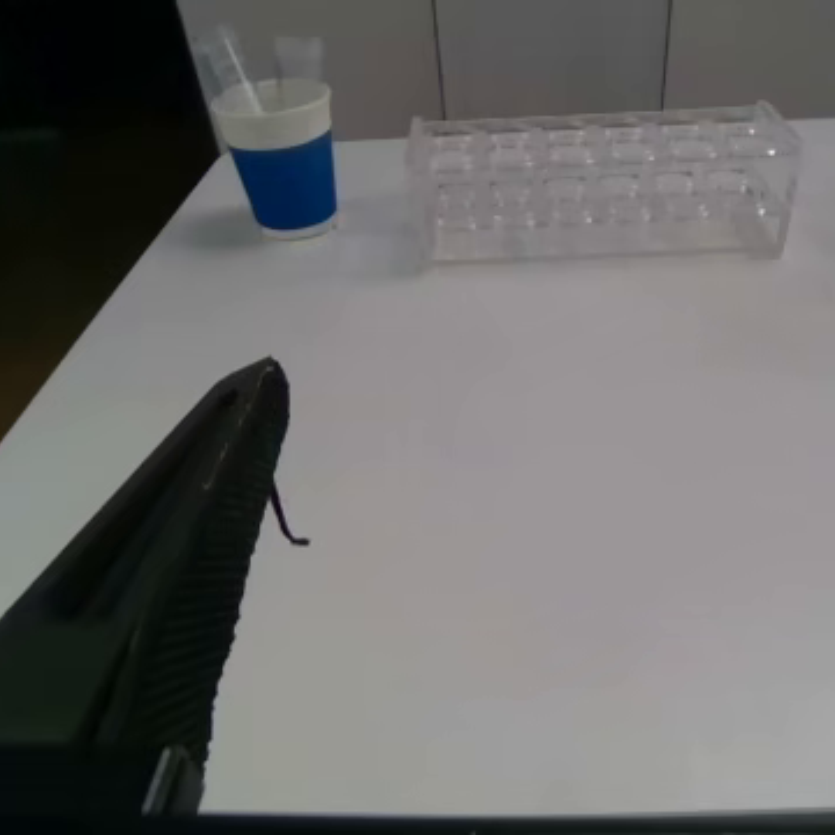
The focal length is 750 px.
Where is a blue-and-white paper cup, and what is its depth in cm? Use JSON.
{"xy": [277, 140], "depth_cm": 48.3}
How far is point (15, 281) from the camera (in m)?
2.14
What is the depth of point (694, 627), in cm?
28.2
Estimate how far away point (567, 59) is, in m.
1.30
